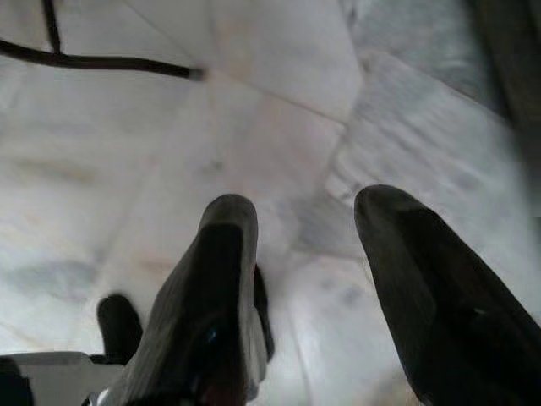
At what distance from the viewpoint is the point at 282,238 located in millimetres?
646

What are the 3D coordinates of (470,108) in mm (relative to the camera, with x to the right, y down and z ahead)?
(385, -175, 651)

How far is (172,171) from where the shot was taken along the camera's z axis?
666 mm

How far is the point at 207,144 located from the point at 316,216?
0.831 feet

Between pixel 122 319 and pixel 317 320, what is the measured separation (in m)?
0.36

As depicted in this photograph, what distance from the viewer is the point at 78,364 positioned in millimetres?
376

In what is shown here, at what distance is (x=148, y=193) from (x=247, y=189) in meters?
0.20

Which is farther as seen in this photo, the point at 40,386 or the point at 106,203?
the point at 106,203

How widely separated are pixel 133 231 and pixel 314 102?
0.43 m

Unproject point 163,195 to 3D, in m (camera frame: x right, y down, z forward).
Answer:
(-0.209, -0.008, 0.663)

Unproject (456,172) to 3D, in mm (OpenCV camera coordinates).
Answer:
(354, -51, 644)

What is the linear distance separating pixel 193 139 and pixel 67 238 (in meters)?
0.32

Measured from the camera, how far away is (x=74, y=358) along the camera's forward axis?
1.233 feet

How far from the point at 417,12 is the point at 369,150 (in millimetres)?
295

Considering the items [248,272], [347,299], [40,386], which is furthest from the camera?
[347,299]

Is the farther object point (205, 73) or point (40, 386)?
point (205, 73)

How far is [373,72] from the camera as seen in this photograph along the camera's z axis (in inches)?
26.06

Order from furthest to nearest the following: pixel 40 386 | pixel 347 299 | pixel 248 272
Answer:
pixel 347 299 > pixel 40 386 > pixel 248 272

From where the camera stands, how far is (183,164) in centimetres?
66.6

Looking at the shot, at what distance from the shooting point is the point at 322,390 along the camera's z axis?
2.049 ft

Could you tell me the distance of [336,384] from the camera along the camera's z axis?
24.54 inches

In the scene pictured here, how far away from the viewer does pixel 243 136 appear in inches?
26.11

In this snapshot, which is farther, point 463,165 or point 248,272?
point 463,165
